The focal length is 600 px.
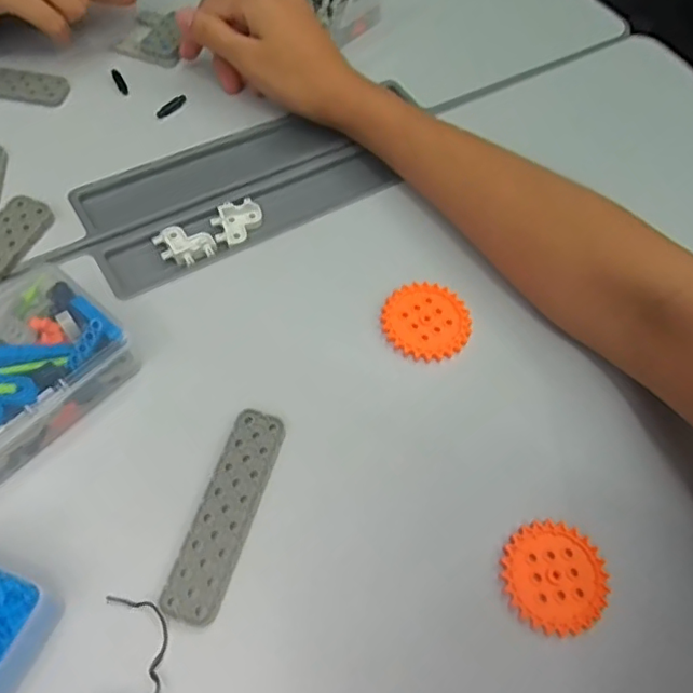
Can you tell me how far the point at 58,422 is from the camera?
11.83 inches

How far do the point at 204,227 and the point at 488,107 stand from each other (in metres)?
0.563

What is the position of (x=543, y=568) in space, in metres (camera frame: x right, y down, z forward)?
(0.092, 0.104, 0.275)

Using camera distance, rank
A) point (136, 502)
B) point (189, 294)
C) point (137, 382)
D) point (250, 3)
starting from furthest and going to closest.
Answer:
1. point (250, 3)
2. point (189, 294)
3. point (137, 382)
4. point (136, 502)

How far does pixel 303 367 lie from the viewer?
12.96 inches

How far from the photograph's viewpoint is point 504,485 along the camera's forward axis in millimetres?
302

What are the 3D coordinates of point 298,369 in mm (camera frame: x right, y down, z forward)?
(-26, 13, 328)

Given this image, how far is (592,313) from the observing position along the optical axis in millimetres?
316

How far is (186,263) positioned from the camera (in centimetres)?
35.9

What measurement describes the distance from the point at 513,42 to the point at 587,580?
0.617m

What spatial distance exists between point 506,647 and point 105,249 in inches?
11.84

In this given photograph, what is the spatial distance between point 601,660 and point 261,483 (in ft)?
0.566

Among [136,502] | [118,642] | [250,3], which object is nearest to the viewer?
[118,642]

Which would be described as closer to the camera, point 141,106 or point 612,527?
point 612,527

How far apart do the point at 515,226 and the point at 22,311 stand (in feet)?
0.851

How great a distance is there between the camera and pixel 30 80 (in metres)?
0.427

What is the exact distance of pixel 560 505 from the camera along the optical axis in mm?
295

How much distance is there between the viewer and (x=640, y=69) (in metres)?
0.531

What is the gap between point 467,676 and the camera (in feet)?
0.847

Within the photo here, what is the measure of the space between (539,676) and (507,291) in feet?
0.667

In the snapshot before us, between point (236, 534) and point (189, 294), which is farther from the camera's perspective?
point (189, 294)

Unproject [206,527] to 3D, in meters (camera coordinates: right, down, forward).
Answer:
(-0.064, 0.083, 0.278)

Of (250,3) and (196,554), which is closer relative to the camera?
(196,554)
